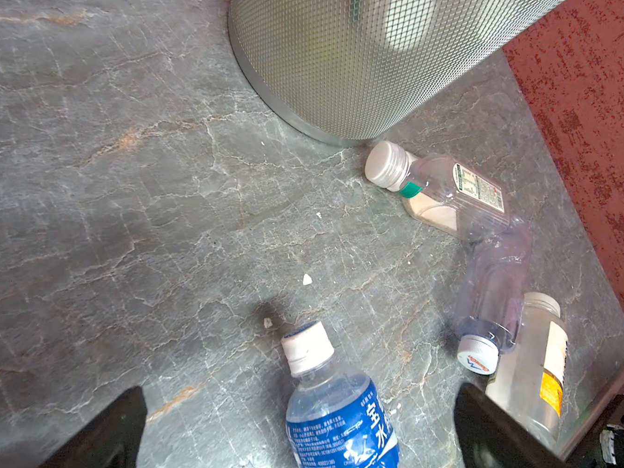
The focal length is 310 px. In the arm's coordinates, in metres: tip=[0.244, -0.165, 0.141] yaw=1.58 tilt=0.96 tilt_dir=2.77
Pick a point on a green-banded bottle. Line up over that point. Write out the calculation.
Green-banded bottle: pixel (446, 189)
Where the gripper would land: (200, 386)
Error right in the picture ~ 0.208 m
Error up in the picture ~ 0.159 m
Picture right, in the arm's axes = (cos(yaw), sin(yaw)) = (cos(1.58), sin(1.58)) = (-0.009, 1.000)
Picture up, in the arm's axes = (-sin(yaw), cos(yaw)) = (-1.000, -0.009)
Move = error right * picture right + error up * picture up = 0.208 * (-0.009, 1.000) + 0.159 * (-1.000, -0.009) = (-0.161, 0.207) m
New position = tip + move = (0.244, -0.165) + (-0.161, 0.207) = (0.083, 0.042) m
Distance to move = sqrt((-0.161)**2 + 0.207**2) = 0.262 m
Already lined up (within 0.02 m)? 0.262 >= 0.02, so no
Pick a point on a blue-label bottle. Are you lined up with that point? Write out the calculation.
Blue-label bottle: pixel (339, 430)
Where the gripper would land: (200, 386)
Error right in the picture ~ 0.066 m
Error up in the picture ~ -0.021 m
Picture right, in the arm's axes = (cos(yaw), sin(yaw)) = (cos(1.58), sin(1.58)) = (-0.009, 1.000)
Picture up, in the arm's axes = (-sin(yaw), cos(yaw)) = (-1.000, -0.009)
Move = error right * picture right + error up * picture up = 0.066 * (-0.009, 1.000) + (-0.021) * (-1.000, -0.009) = (0.020, 0.066) m
New position = tip + move = (0.244, -0.165) + (0.020, 0.066) = (0.264, -0.099) m
Distance to move = sqrt(0.020**2 + 0.066**2) = 0.069 m
Lined up (within 0.02 m)? 0.069 >= 0.02, so no
